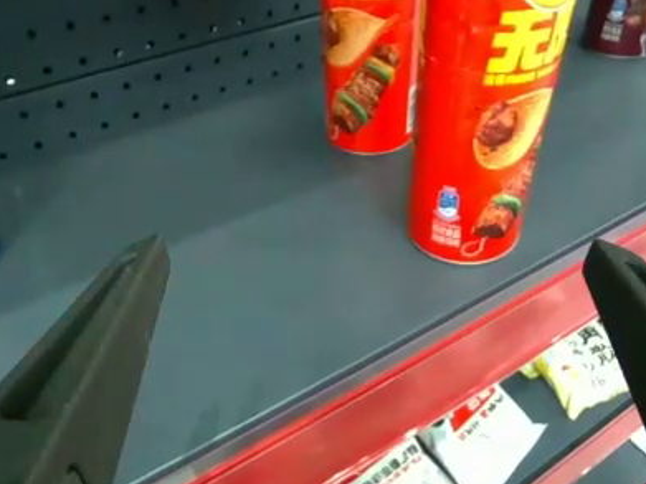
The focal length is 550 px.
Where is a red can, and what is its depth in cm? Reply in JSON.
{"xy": [499, 15], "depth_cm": 21.8}
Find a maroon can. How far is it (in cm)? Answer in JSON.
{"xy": [631, 0], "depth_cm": 47.0}
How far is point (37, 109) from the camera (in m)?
0.393
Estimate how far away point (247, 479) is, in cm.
23.9
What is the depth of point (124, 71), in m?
0.410
